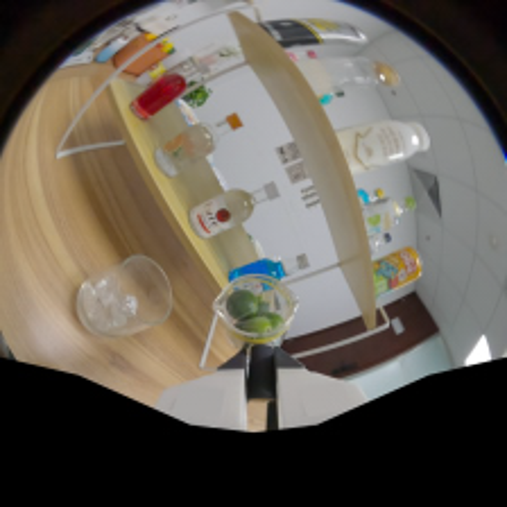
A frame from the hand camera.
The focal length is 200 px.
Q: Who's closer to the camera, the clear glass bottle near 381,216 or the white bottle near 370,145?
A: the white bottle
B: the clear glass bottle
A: A
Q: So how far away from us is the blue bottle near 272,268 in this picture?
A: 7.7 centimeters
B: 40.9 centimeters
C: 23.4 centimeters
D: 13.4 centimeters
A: C
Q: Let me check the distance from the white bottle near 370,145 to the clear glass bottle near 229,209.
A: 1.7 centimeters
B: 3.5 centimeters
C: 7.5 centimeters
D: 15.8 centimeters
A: D
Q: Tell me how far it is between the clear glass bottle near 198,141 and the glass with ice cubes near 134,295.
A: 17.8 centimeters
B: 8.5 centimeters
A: A
